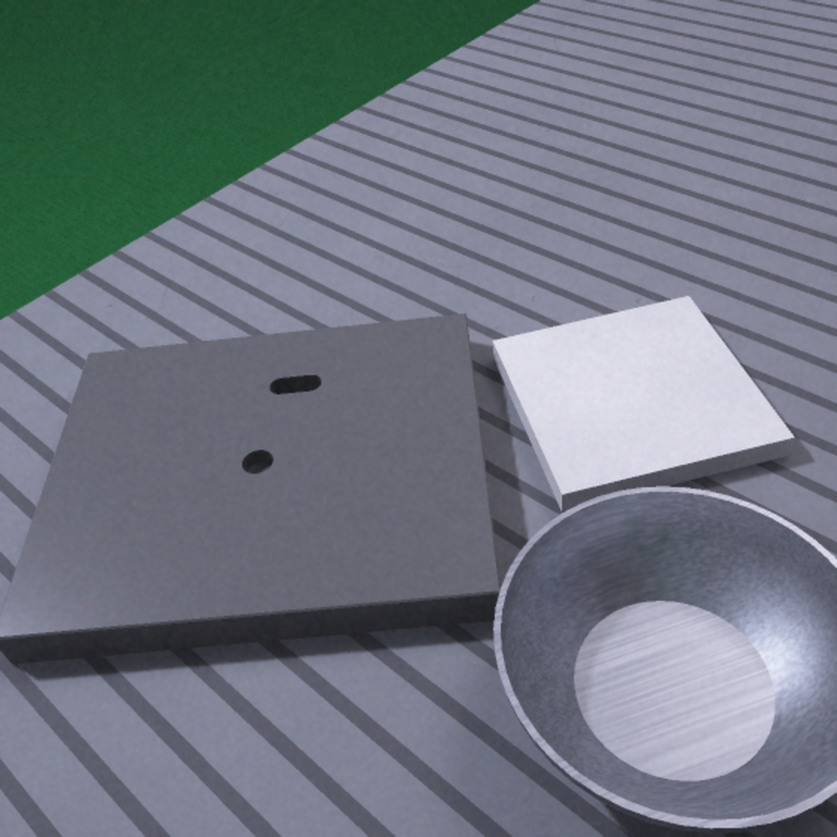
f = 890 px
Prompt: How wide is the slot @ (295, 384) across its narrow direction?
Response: 0.8 centimetres

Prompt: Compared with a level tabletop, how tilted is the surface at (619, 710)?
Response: 0 deg

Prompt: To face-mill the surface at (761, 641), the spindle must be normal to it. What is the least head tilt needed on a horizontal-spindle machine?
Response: 54 deg

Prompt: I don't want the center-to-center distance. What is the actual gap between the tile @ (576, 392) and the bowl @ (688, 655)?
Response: 2.4 centimetres

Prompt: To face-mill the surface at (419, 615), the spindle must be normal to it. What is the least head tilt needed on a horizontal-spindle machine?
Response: 0 deg

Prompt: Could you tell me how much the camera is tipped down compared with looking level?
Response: 45 deg

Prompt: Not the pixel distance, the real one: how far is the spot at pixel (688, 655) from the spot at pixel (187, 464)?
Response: 15.4 centimetres

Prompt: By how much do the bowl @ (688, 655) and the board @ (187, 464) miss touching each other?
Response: 0.8 centimetres

